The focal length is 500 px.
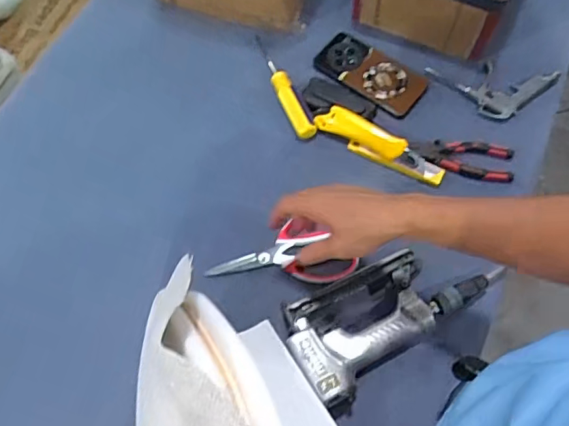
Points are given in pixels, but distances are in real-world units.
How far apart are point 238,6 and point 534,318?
996 mm

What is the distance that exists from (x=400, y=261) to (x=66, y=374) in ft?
1.453

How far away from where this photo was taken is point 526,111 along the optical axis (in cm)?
72.0

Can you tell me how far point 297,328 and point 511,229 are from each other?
10.45 inches

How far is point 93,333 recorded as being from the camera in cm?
66.9

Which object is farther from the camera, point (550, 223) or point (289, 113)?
point (289, 113)

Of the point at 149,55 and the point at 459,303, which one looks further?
the point at 149,55

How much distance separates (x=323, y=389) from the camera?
1.792 ft

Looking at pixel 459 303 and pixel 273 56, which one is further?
pixel 273 56

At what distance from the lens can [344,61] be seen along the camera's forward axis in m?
0.764

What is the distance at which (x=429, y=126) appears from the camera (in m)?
0.701

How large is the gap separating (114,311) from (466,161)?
0.520 metres

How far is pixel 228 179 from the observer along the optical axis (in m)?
0.732

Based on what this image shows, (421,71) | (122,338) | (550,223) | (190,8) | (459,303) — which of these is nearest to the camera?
(550,223)

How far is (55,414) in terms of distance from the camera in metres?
0.608

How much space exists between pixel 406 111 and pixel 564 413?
484mm

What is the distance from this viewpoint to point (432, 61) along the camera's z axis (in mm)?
749

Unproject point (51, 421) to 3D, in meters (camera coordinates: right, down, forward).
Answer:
(-0.279, 0.250, 0.602)

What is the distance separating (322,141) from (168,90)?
23.5 cm

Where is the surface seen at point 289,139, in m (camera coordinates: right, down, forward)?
(0.007, -0.105, 0.720)

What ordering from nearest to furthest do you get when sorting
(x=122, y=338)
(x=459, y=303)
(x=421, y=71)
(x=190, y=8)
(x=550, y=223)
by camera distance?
(x=550, y=223) → (x=459, y=303) → (x=122, y=338) → (x=421, y=71) → (x=190, y=8)

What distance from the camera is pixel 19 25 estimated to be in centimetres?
169.6

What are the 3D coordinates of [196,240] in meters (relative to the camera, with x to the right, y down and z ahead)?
(-0.129, 0.040, 0.741)
